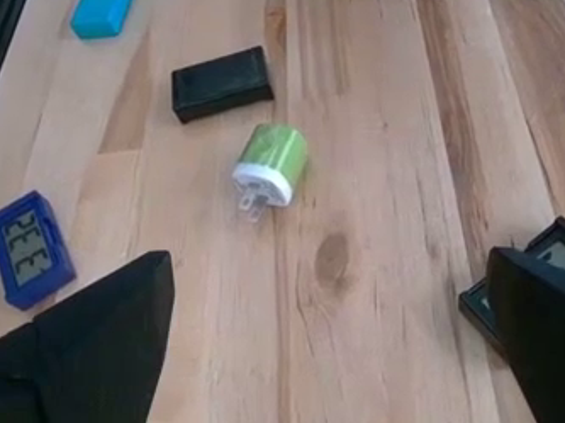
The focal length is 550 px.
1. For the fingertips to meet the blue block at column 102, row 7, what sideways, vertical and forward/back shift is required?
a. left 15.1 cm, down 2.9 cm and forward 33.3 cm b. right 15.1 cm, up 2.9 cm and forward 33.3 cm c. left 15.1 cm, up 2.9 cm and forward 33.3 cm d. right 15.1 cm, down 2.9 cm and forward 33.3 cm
c. left 15.1 cm, up 2.9 cm and forward 33.3 cm
